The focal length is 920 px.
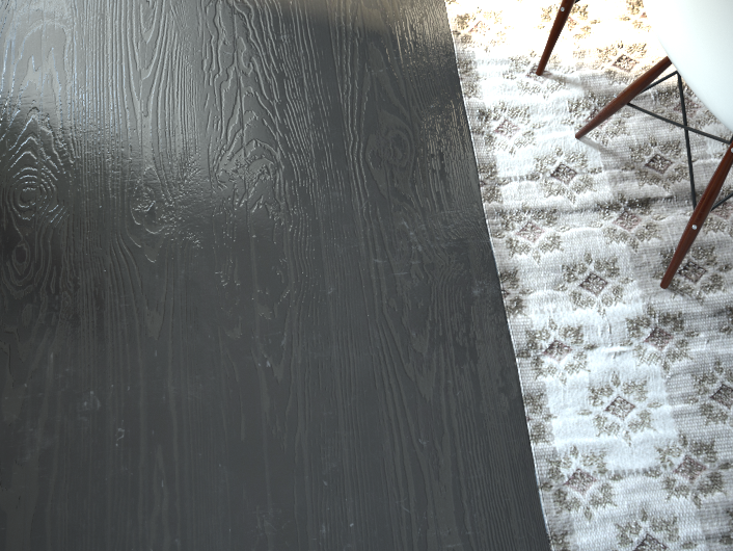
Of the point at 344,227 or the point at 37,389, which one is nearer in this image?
the point at 37,389

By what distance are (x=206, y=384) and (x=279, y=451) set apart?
206 mm

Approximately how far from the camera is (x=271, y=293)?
74.7 inches

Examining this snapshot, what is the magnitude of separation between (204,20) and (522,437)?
1244 millimetres

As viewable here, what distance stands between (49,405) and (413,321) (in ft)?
2.45

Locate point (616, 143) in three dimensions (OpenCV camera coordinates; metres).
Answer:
(0.54, -0.28, 2.03)

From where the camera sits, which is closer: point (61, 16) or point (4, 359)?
point (4, 359)

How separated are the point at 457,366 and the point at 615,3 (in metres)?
0.98

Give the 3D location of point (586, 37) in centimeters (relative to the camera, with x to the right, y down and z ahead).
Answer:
(50, -54, 216)

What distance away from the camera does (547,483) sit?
5.57ft

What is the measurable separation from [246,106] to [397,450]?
0.87 m

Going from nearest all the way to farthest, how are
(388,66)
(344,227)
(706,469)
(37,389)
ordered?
(706,469) → (37,389) → (344,227) → (388,66)

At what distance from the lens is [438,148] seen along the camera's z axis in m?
2.05

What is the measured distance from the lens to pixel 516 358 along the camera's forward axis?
181cm

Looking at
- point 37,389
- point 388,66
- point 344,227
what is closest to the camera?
point 37,389

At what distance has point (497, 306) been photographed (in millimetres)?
1871

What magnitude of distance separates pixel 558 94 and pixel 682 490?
91cm

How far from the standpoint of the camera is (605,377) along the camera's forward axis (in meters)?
1.79

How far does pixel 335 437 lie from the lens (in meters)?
1.75

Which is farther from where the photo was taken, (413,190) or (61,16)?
(61,16)

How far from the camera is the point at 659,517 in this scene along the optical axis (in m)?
1.66

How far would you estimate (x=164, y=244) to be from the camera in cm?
196

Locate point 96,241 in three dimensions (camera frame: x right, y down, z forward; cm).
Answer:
(-58, -7, 196)
